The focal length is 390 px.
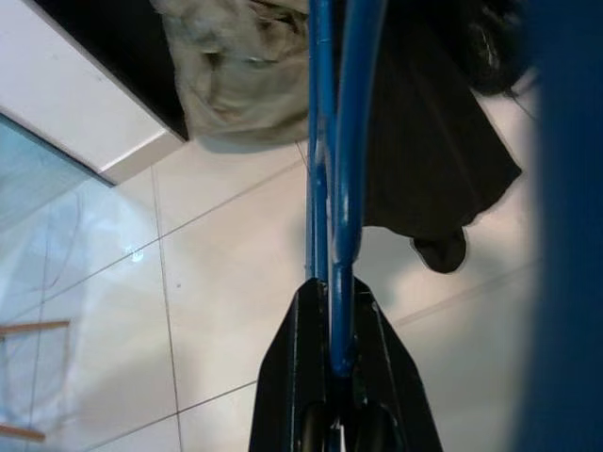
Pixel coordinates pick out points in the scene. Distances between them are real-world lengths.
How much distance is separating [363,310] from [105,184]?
1.483m

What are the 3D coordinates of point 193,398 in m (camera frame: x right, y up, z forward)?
(-0.273, -0.420, 0.924)

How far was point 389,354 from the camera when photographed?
0.073 m

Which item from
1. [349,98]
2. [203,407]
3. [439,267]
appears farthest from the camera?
[203,407]

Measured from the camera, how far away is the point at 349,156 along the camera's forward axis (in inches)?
2.59

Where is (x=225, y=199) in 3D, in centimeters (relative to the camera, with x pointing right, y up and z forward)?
(-23.2, 7.6, 110.7)

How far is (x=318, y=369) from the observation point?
7.0 centimetres

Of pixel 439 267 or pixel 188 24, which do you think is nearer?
pixel 439 267

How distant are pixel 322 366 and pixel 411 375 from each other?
0.016 metres

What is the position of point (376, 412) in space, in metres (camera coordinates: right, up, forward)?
(0.012, -0.032, 0.065)

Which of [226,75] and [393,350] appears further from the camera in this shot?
[226,75]

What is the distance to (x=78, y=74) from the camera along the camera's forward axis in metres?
1.045

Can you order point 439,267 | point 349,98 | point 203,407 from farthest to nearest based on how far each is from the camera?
point 203,407
point 439,267
point 349,98

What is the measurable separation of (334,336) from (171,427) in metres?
1.013

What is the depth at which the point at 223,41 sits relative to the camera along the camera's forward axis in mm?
908

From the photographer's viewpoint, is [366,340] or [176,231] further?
[176,231]

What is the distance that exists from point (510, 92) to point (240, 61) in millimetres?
651

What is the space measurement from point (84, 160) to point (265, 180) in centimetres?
67.1

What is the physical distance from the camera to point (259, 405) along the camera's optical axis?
6.7 centimetres

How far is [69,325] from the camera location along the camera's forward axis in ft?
3.783

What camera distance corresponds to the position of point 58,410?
1039mm

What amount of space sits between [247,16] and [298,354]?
0.912 m

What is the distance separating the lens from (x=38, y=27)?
0.933 m
